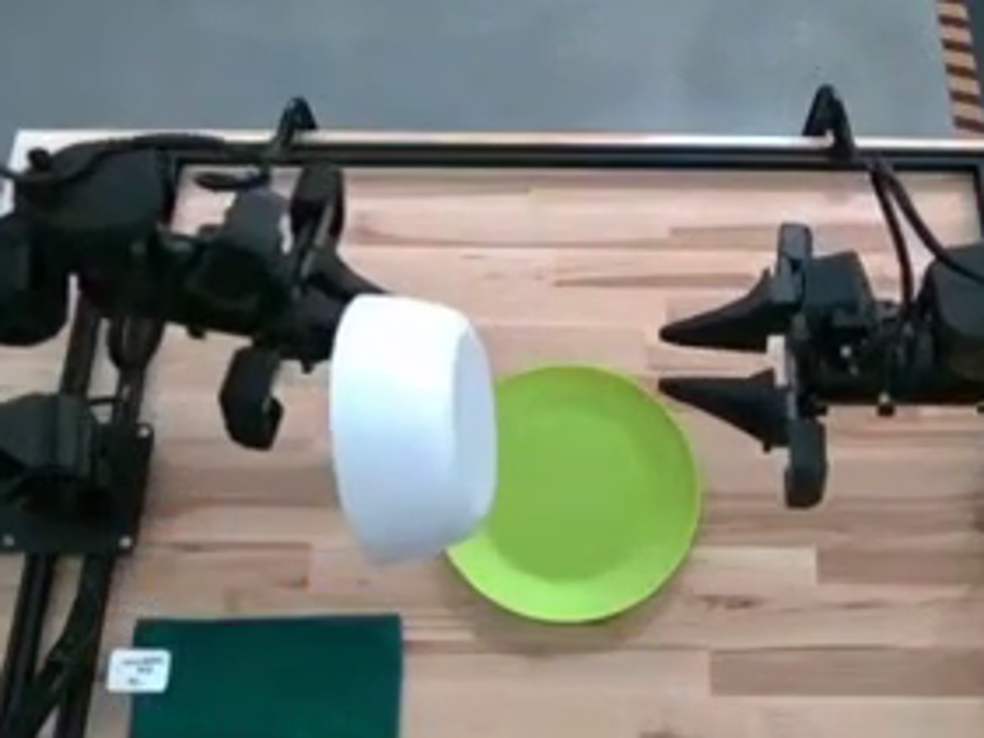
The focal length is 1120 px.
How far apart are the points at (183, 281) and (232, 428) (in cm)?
9.4
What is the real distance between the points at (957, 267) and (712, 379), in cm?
15.8
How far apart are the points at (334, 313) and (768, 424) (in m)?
0.27
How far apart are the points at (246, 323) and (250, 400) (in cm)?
7.0
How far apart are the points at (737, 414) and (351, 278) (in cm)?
25.4
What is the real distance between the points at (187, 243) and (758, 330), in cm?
36.1
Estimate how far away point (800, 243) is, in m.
0.71
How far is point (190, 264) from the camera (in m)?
0.67
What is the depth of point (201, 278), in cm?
66.1
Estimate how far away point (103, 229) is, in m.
0.61
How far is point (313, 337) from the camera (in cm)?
69.7
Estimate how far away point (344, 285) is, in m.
0.69
